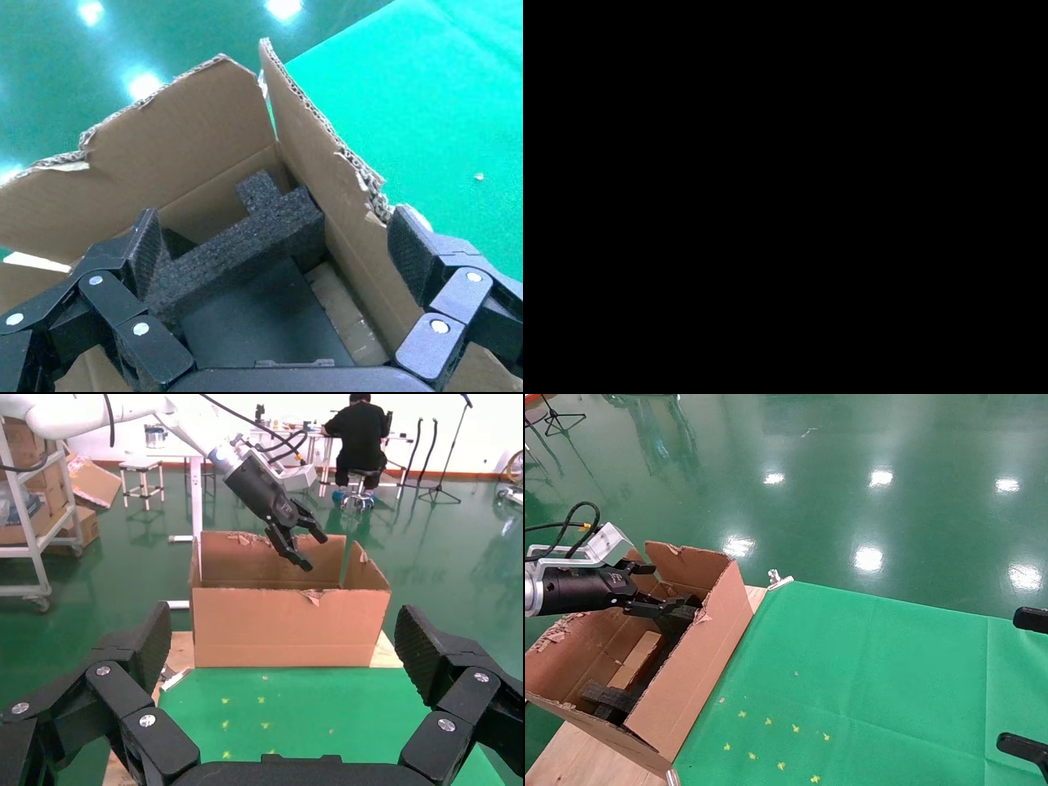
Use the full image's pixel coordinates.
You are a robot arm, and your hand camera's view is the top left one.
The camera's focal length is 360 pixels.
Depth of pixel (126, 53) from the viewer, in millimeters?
511 mm
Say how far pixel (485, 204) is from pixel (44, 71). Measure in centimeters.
60.9 cm
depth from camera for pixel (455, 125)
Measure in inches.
15.5 in
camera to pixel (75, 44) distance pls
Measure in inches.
21.0 in
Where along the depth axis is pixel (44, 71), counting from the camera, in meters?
0.525 m
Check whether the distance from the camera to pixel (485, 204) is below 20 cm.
No
